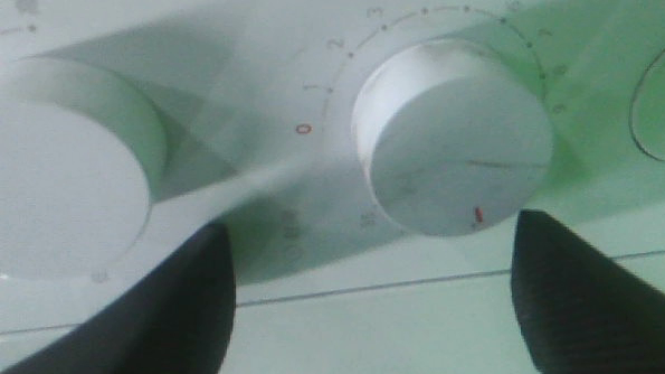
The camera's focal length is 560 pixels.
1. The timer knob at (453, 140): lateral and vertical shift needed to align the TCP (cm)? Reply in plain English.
Shift 1.7 cm to the right and 3.2 cm up.
